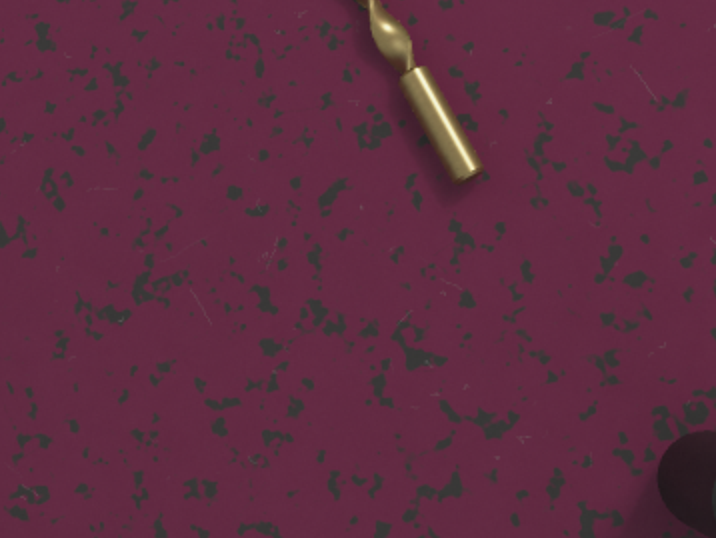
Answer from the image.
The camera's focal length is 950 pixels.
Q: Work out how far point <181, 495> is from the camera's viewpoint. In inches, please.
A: Point <181, 495> sits about 13.1 inches away.
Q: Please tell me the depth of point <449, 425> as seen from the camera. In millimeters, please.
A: It's 329 millimeters away.
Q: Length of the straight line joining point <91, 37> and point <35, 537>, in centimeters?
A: ~19.2 centimeters
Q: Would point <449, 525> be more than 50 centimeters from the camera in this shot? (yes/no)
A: no
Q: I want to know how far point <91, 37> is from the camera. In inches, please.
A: Depth: 14.1 inches.
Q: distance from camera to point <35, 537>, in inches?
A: I'd estimate 13.2 inches.
